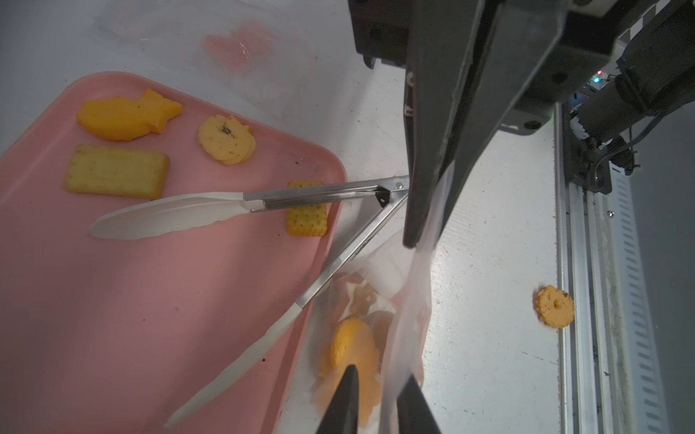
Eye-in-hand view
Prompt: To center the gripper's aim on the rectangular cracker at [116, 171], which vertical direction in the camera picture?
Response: up

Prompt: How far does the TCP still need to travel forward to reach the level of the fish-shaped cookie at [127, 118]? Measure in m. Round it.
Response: 0.15 m

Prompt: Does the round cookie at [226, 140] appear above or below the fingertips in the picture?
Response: above

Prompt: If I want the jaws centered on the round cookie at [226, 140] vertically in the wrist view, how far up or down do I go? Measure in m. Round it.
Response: up 0.06 m

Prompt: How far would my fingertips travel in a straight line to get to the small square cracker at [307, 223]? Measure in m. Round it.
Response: 0.14 m

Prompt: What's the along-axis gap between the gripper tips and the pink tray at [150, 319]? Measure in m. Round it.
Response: 0.06 m

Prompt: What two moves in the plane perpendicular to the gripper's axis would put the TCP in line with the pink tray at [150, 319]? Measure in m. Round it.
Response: left 0.15 m, then down 0.04 m

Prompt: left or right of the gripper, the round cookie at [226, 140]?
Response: left

